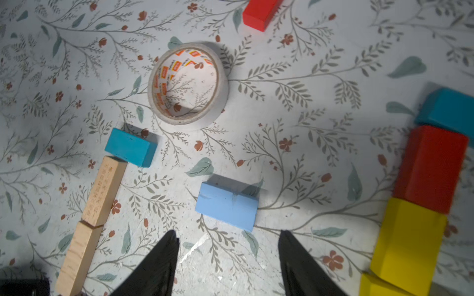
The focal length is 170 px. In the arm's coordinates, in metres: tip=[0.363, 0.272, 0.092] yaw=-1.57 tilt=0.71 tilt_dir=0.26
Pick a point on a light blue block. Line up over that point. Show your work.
Light blue block: at (227, 206)
Where the gripper would land: (245, 218)
Gap right in the picture ≈ -0.019 m
Gap up in the picture ≈ 0.009 m
Picture right, in the arm's axes = (cos(yaw), sin(yaw)) = (cos(-1.57), sin(-1.57)) = (0.001, -1.000)
Picture up, in the arm's axes = (-sin(yaw), cos(yaw)) = (1.000, 0.001)
Move = gap right · picture right + gap up · picture up = -0.019 · (0.001, -1.000) + 0.009 · (1.000, 0.001) = (0.009, 0.019) m
Target = tip + move = (0.363, 0.272) + (0.009, 0.019) = (0.372, 0.291) m
Length of the move = √(0.009² + 0.019²) = 0.021 m
Lined up already (within 0.02 m)? 0.021 ≥ 0.02, so no
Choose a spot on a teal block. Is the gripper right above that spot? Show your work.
Teal block: at (131, 147)
Where the gripper would land: (245, 218)
Gap right in the picture ≈ -0.138 m
Gap up in the picture ≈ 0.068 m
Picture right, in the arm's axes = (cos(yaw), sin(yaw)) = (cos(-1.57), sin(-1.57)) = (0.001, -1.000)
Picture up, in the arm's axes = (-sin(yaw), cos(yaw)) = (1.000, 0.001)
Move = gap right · picture right + gap up · picture up = -0.138 · (0.001, -1.000) + 0.068 · (1.000, 0.001) = (0.068, 0.138) m
Target = tip + move = (0.363, 0.272) + (0.068, 0.138) = (0.431, 0.410) m
Length of the move = √(0.068² + 0.138²) = 0.154 m
Lined up (within 0.02 m)? 0.154 ≥ 0.02, so no
